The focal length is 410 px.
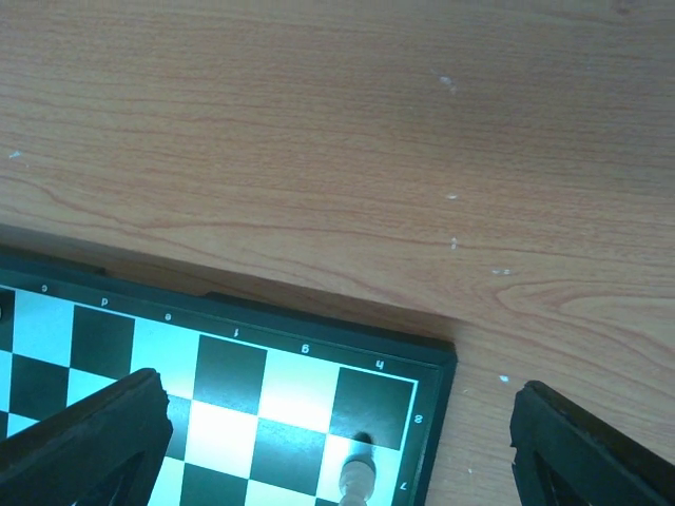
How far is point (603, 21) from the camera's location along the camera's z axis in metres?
0.157

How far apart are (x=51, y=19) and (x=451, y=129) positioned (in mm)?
192

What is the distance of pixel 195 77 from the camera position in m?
0.185

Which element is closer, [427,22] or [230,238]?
[427,22]

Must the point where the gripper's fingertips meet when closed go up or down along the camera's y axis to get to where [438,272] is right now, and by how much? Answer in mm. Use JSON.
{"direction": "up", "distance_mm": 25}

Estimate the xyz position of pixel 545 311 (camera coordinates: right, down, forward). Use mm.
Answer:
(88, 25, 174)

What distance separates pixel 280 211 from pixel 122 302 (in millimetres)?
82

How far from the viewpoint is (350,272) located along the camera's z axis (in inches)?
7.28

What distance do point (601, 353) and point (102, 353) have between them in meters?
0.221

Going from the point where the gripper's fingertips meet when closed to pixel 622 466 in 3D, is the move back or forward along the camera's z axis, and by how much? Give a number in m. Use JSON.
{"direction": "back", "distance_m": 0.038}

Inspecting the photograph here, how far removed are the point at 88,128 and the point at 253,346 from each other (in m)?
0.132

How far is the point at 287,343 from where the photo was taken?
0.176 m

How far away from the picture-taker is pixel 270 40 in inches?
7.00

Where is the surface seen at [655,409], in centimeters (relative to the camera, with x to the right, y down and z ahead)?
(13.3, 6.6, 17.2)

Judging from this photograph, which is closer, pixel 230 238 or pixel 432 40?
pixel 432 40

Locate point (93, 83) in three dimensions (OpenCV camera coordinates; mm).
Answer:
(-116, -80, 193)

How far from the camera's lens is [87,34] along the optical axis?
0.625 feet

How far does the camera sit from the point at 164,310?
0.183 meters

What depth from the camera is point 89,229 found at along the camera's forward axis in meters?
0.202

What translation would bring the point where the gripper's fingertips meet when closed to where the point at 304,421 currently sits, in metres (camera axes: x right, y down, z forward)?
(-0.016, 0.039, 0.084)

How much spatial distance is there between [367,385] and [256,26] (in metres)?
0.161

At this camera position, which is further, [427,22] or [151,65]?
[151,65]

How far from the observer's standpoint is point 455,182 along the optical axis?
0.173 m

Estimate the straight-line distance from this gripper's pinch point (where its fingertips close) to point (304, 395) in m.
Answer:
0.088

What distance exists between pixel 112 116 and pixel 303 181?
9.8 cm
